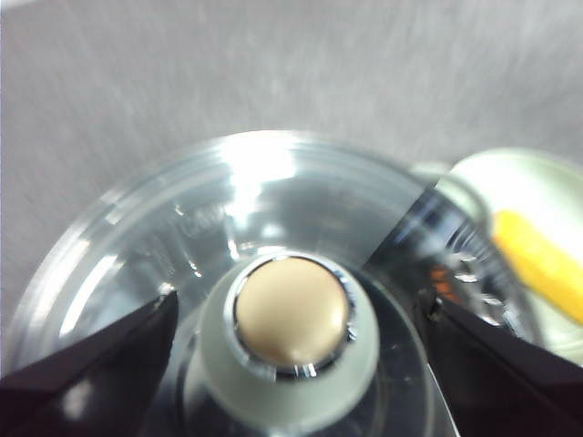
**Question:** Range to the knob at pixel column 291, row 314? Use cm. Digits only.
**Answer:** 14.1

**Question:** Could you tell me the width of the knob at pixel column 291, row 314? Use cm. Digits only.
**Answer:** 3.9

